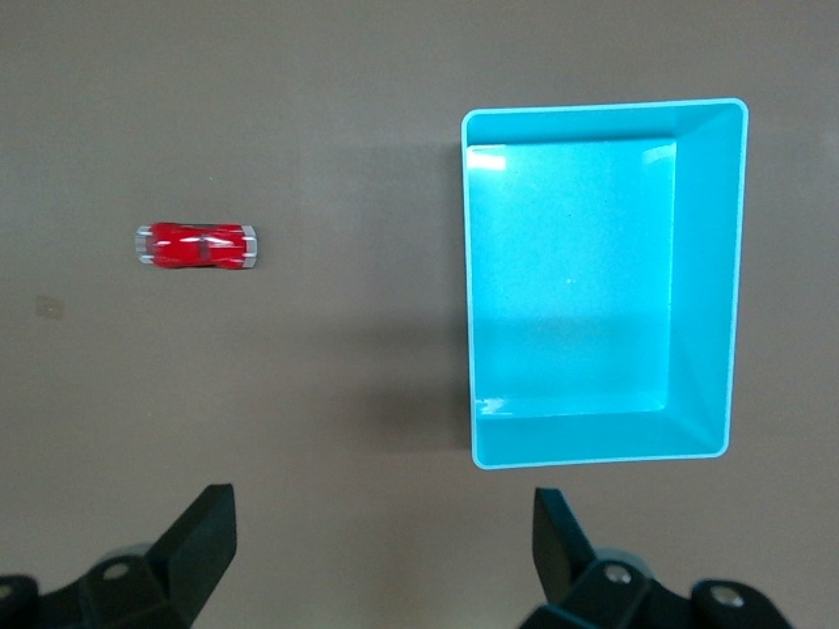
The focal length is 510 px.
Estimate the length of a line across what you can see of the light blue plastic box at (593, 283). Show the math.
True size ≈ 25.4 cm
Endpoints: (467, 288), (737, 279)
Size in pixels = √((737 − 467)² + (288 − 279)²) = 270 px
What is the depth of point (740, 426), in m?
0.573
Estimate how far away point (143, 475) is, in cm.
57.7
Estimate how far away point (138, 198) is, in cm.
52.9
